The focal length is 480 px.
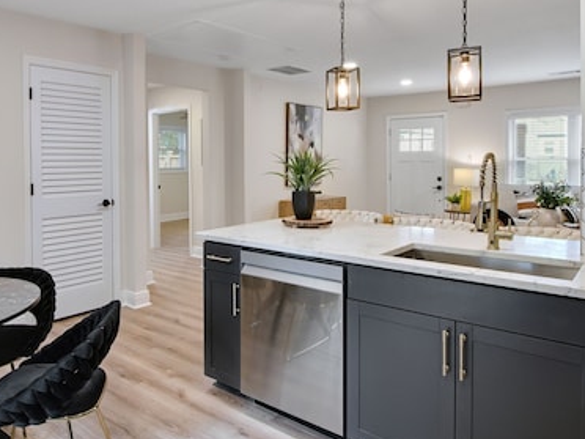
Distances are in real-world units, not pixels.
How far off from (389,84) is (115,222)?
4.90 metres

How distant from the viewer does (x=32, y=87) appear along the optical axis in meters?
3.54

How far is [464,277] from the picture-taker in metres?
1.92

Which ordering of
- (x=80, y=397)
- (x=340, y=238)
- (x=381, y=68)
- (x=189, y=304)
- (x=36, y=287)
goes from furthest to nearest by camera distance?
(x=381, y=68) > (x=189, y=304) > (x=340, y=238) > (x=36, y=287) > (x=80, y=397)

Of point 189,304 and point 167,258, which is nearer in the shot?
point 189,304

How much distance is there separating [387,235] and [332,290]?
2.16 ft

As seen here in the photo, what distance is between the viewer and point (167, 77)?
17.3 ft

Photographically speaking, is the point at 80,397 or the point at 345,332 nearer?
the point at 80,397

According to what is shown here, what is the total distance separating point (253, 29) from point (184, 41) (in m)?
0.83

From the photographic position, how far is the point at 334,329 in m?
2.31

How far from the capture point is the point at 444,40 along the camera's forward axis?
189 inches

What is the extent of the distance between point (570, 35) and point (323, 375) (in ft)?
14.0

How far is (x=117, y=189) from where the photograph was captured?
13.9 ft

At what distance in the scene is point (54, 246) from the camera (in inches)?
151

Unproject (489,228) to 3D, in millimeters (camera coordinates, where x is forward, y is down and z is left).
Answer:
(2415, 36, -930)

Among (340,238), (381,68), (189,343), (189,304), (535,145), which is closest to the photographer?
(340,238)

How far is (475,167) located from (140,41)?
589 cm

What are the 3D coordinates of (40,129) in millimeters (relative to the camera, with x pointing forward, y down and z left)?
(3620, -723, 2047)

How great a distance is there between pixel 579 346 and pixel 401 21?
3.15m

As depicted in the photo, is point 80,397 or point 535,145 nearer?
point 80,397

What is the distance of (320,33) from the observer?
4.40 m

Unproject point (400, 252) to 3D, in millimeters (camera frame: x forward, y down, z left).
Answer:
(2387, 152, -505)

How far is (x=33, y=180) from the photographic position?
11.9 ft
